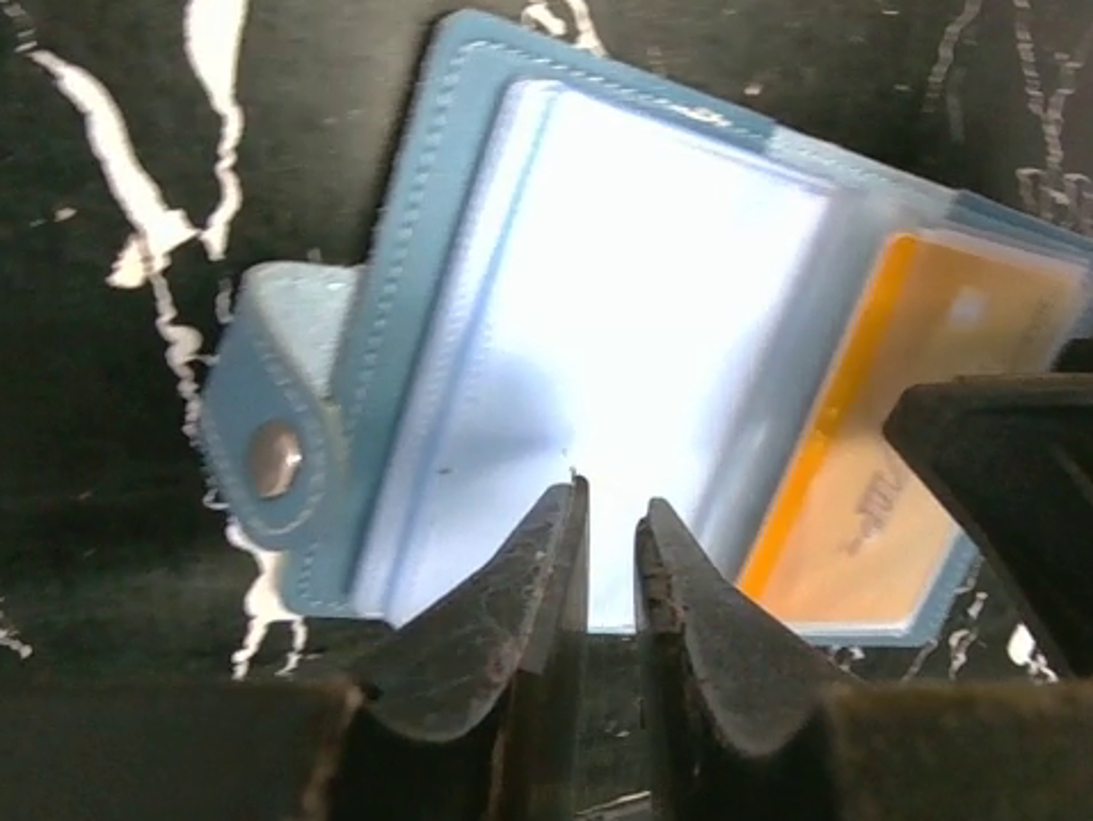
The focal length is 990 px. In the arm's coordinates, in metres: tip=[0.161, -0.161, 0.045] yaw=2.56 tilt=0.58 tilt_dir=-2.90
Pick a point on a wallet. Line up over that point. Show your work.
Wallet: at (602, 309)
Spot straight below the gripper: (550, 438)
Gap right in the picture ≈ 0.010 m
Gap up in the picture ≈ 0.021 m
Picture right, in the arm's axes = (cos(yaw), sin(yaw)) = (cos(2.56), sin(2.56)) = (-0.836, 0.549)
Picture up, in the arm's axes = (-sin(yaw), cos(yaw)) = (-0.549, -0.836)
Move = gap right · picture right + gap up · picture up = 0.010 · (-0.836, 0.549) + 0.021 · (-0.549, -0.836) = (-0.020, -0.012) m
New position = tip + move = (0.161, -0.161) + (-0.020, -0.012) = (0.141, -0.173) m
Distance to move = √((-0.020)² + (-0.012)²) = 0.023 m
Lined up to begin with (within 0.02 m)? 0.023 ≥ 0.02, so no
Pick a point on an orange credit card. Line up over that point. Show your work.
Orange credit card: at (966, 309)
Spot straight below the gripper: (550, 438)
Gap right in the picture ≈ 0.084 m
Gap up in the picture ≈ 0.011 m
Picture right, in the arm's axes = (cos(yaw), sin(yaw)) = (cos(2.56), sin(2.56)) = (-0.836, 0.549)
Picture up, in the arm's axes = (-sin(yaw), cos(yaw)) = (-0.549, -0.836)
Move = gap right · picture right + gap up · picture up = 0.084 · (-0.836, 0.549) + 0.011 · (-0.549, -0.836) = (-0.076, 0.037) m
New position = tip + move = (0.161, -0.161) + (-0.076, 0.037) = (0.085, -0.124) m
Distance to move = √((-0.076)² + 0.037²) = 0.085 m
Lined up to begin with (within 0.02 m)? 0.085 ≥ 0.02, so no
